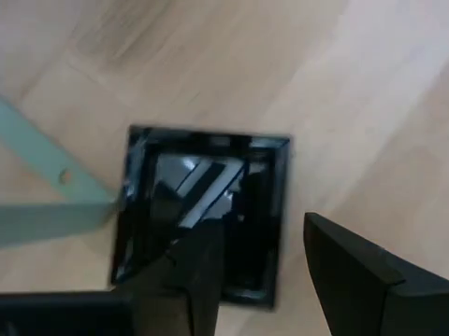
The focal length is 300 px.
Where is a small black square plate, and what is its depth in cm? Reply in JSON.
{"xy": [204, 175], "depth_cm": 12.1}
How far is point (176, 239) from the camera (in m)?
0.12
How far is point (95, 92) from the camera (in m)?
0.14
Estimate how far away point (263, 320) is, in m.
0.12
